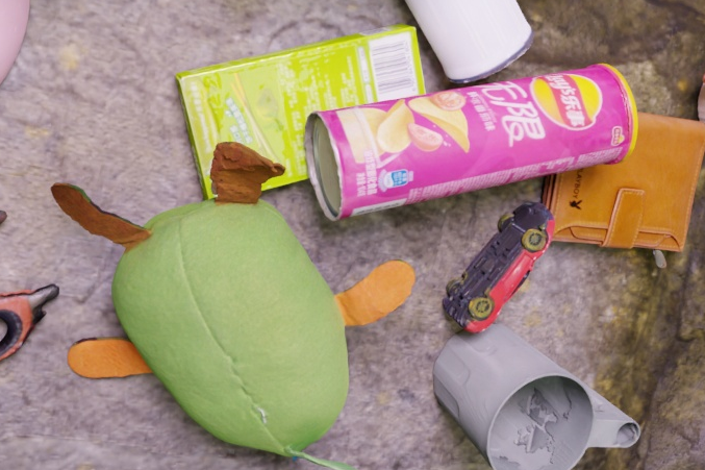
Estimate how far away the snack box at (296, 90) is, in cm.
62.5
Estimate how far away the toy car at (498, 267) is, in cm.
69.6
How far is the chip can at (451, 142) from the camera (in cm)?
62.5
